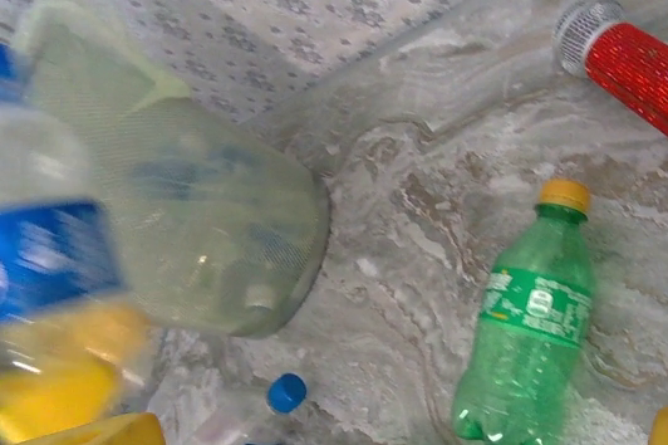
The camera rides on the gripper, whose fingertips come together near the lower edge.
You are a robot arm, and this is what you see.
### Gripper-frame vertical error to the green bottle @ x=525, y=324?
The gripper's vertical error to the green bottle @ x=525, y=324, expressed in its own frame, is 7.4 cm down.

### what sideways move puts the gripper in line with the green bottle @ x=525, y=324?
Roughly 6.3 cm right for the green bottle @ x=525, y=324.

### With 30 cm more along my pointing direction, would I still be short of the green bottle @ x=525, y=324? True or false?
False

